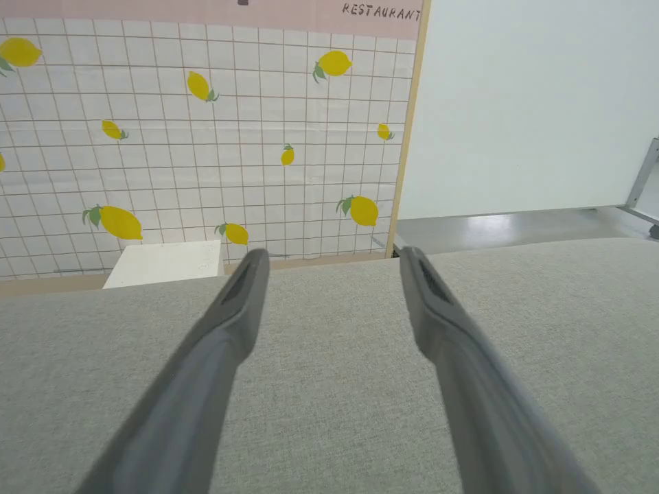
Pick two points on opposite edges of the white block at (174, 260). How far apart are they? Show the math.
True span: about 22.5 cm
Edge pixels: (114, 267), (221, 255)
Apparent span = sqrt((221 - 114)^2 + (267 - 255)^2) = 108 px
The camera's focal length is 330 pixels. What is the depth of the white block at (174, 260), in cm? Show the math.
Depth = focal length * true span / apparent span = 330 * 22.5 / 108 = 68.8 cm
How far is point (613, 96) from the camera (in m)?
1.112
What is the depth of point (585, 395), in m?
0.226
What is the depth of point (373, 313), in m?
0.297
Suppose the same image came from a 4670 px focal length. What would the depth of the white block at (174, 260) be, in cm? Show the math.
Depth = focal length * true span / apparent span = 4670 * 22.5 / 108 = 972.9 cm
